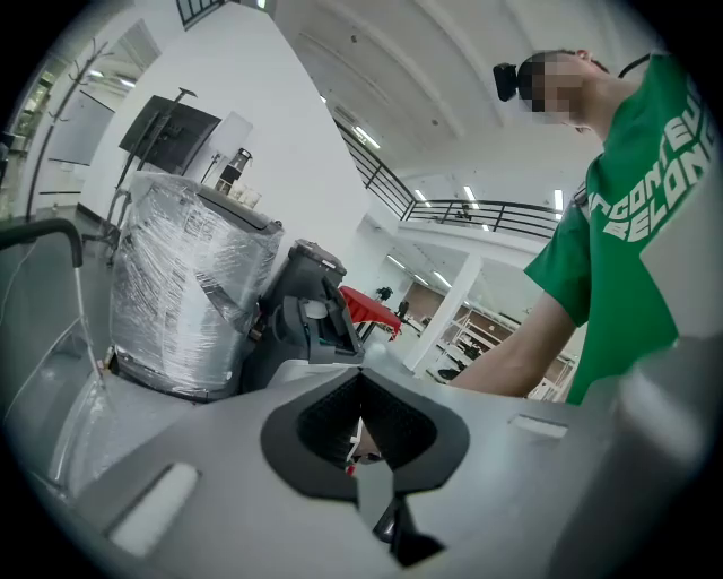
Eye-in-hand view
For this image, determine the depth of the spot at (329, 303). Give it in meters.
0.992 m.
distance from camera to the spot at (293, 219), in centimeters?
195.1 cm.
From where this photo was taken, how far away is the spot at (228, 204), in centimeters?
49.5 cm.
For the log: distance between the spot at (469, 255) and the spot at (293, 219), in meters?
2.880 m.
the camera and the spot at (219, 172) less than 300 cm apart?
Yes.
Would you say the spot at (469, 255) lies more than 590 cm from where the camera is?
No.
